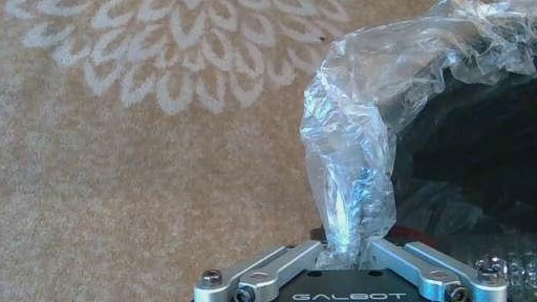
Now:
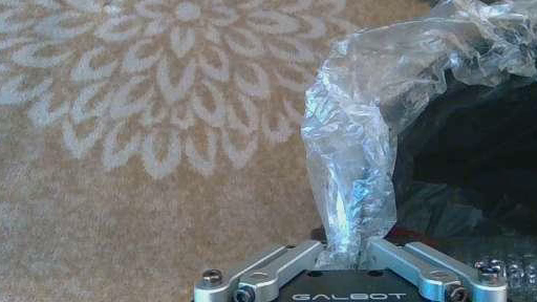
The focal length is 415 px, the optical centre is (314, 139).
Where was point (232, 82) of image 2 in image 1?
[239, 31]
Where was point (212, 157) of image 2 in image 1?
[221, 97]
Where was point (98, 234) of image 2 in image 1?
[117, 161]
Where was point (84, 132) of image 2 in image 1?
[104, 73]
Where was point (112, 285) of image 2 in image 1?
[131, 205]
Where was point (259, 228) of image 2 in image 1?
[265, 159]
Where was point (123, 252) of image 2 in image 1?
[140, 177]
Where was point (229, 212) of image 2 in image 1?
[237, 145]
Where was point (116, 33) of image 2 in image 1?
out of view
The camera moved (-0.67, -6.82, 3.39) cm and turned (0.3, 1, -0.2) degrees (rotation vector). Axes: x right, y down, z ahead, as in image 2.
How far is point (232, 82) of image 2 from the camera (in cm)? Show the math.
In image 1: (239, 31)
Lens distortion: small
Without the rotation = (239, 31) rotated by (-0.3, -1, 0.2) degrees = (232, 33)
Parallax in y = 33 - 82 = -49 px
Pixels from centre = 33 - 139 = -106 px
Depth = (focal length × move down - pixels from centre × move ahead) / parallax = (415 × (-6.82) - (-106) × 3.39) / (-49) = (-2830.3 - (-359.34)) / (-49) = -2470.96 / (-49) = 50.4 cm
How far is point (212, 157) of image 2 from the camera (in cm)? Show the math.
In image 1: (221, 97)
Lens distortion: small
Without the rotation = (221, 97) rotated by (-0.3, -1, 0.2) degrees = (214, 99)
Parallax in y = 99 - 157 = -58 px
Pixels from centre = 99 - 139 = -40 px
Depth = (focal length × move down - pixels from centre × move ahead) / parallax = (415 × (-6.82) - (-40) × 3.39) / (-58) = (-2830.3 - (-135.6)) / (-58) = -2694.7 / (-58) = 46.5 cm
